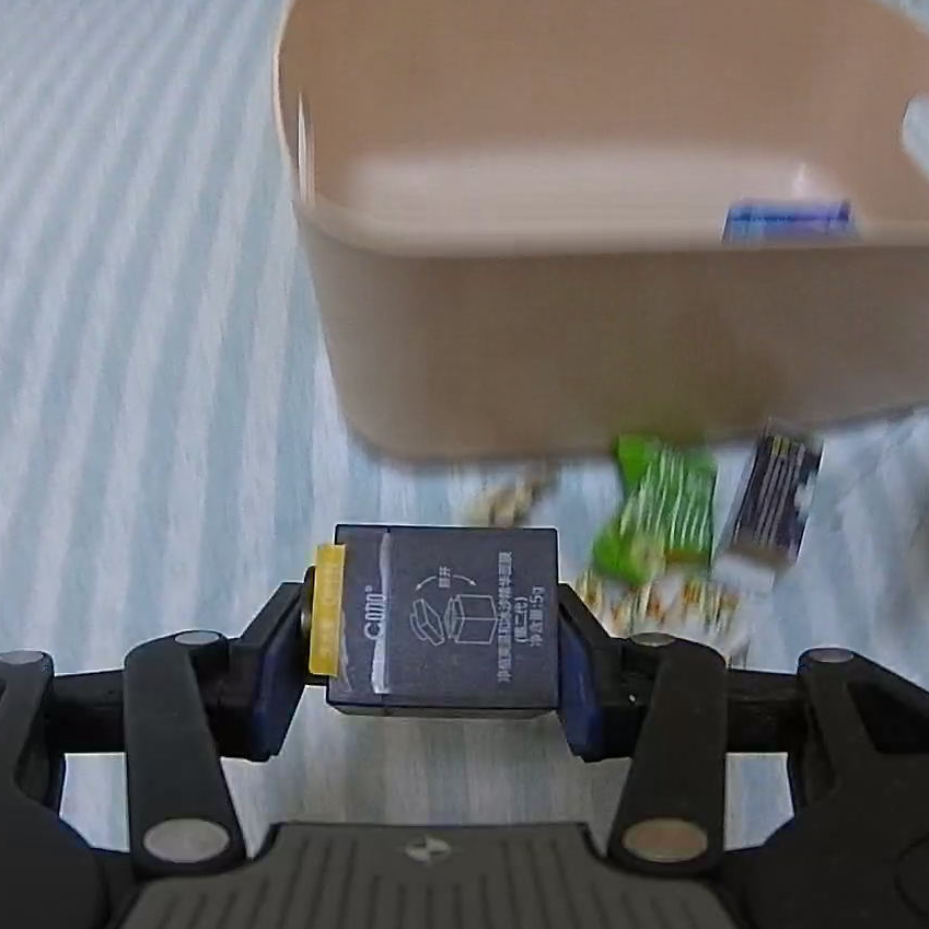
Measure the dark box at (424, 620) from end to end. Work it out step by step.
True size ≈ 3.5 cm
Opposite edges: (338, 619), (557, 623)
Size in the image = √((557 - 338)² + (623 - 619)²) = 219 px
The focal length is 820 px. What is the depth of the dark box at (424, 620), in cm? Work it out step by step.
Distance = focal length × true size / size in the image = 820 × 3.5 / 219 = 13.1 cm
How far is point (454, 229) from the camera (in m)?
0.371
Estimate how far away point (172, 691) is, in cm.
8.7
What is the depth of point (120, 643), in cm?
24.4
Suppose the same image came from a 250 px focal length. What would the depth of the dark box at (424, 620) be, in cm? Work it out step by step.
Distance = focal length × true size / size in the image = 250 × 3.5 / 219 = 4.0 cm
